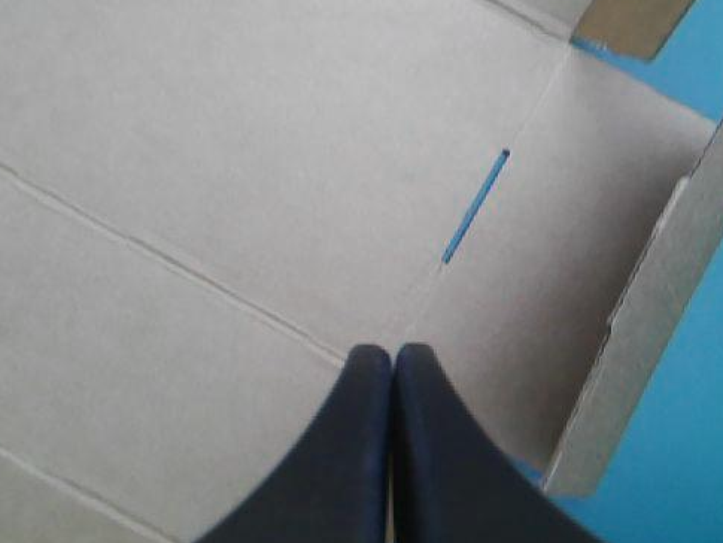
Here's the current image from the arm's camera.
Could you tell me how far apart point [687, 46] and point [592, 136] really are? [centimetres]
Approx. 6.5 centimetres
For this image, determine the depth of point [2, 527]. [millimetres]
Approx. 319 millimetres
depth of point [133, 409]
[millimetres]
Approx. 322 millimetres
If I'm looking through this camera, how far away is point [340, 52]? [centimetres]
Approx. 32.8 centimetres
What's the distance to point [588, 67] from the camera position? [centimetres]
Approx. 33.3 centimetres
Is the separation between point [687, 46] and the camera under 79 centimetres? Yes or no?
Yes
